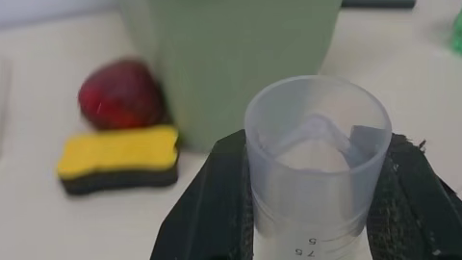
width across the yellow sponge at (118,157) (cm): 3.7
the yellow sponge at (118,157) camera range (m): 0.231
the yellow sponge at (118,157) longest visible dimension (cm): 7.1
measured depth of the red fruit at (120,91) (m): 0.246
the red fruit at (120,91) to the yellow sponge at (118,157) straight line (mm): 44
